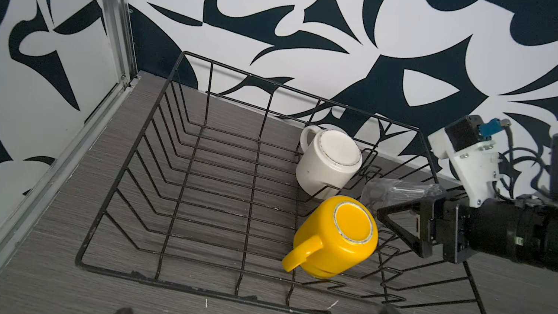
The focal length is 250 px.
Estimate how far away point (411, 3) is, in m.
0.398
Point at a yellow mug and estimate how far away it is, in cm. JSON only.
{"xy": [337, 236], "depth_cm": 28.0}
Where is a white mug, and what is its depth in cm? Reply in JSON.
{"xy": [330, 163], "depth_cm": 37.2}
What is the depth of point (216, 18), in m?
0.456
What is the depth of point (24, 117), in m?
0.350
